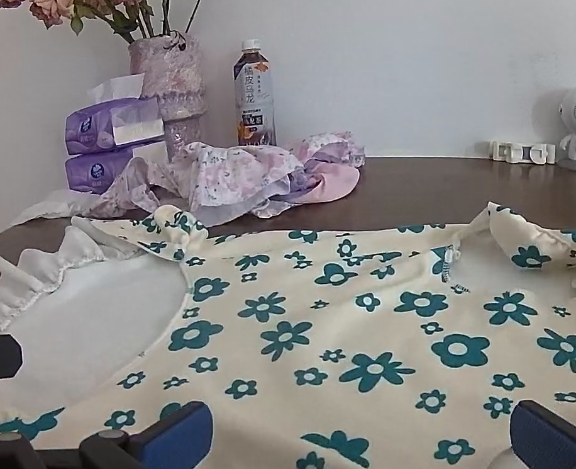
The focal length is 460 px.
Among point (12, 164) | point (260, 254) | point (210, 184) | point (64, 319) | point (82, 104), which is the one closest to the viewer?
point (64, 319)

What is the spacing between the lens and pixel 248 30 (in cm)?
78.4

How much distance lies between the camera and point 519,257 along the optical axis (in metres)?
0.29

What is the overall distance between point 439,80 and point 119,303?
0.61 meters

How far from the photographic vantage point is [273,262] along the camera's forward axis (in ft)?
1.12

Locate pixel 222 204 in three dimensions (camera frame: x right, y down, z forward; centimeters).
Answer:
(-6.6, -3.0, 46.8)

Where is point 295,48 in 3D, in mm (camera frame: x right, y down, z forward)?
(5, -321, 772)

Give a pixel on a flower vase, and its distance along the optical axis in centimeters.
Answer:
(171, 85), 74.3 centimeters

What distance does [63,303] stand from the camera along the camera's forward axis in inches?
12.95

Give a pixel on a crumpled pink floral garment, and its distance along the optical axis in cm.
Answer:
[262,174], 50.0 cm

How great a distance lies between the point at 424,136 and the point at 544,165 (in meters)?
0.20

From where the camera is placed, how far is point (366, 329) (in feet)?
0.81

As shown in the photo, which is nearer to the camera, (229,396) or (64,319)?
(229,396)

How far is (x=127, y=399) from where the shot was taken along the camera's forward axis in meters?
0.21

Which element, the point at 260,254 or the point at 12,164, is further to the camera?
the point at 12,164

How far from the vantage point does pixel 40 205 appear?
0.67 metres

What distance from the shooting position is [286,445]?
5.82 inches

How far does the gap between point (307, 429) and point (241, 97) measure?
664 millimetres

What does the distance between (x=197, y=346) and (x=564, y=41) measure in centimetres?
72.3
